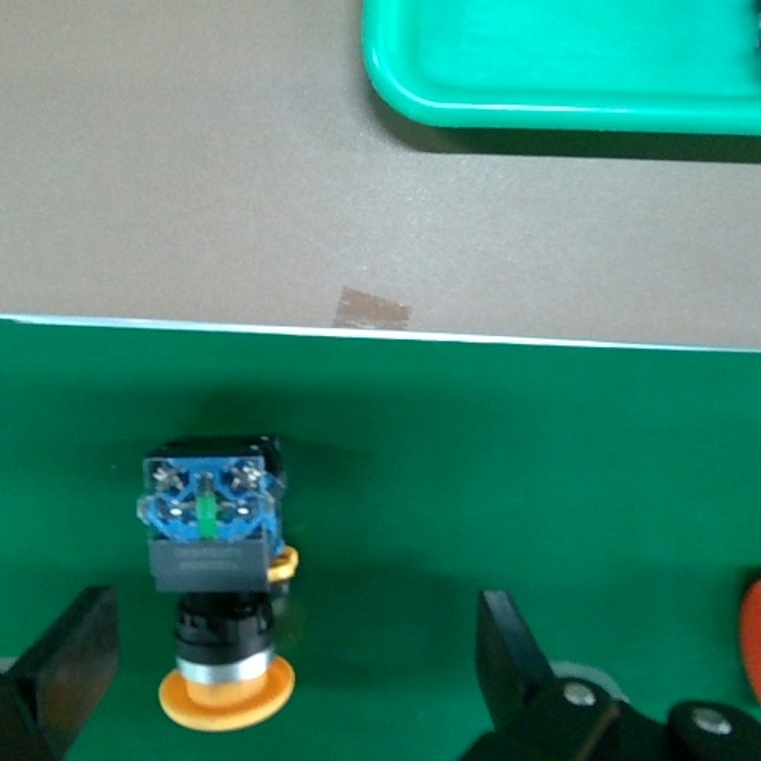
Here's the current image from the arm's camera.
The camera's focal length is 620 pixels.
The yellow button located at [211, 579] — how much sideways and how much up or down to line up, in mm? Left by 24 millimeters and up by 8 millimeters.
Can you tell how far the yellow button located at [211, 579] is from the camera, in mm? 162 millimeters.
